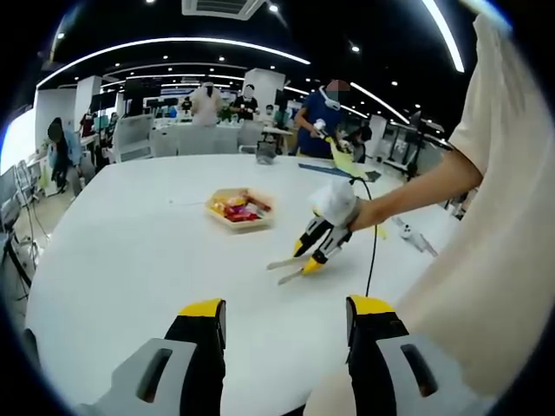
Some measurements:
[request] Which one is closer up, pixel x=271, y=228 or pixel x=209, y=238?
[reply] pixel x=209, y=238
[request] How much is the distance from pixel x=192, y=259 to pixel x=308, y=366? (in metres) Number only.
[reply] 0.301
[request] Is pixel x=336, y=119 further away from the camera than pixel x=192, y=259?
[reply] yes
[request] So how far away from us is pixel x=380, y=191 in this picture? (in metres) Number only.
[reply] 1.040
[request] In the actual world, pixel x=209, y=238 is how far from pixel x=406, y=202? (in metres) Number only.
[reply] 0.433
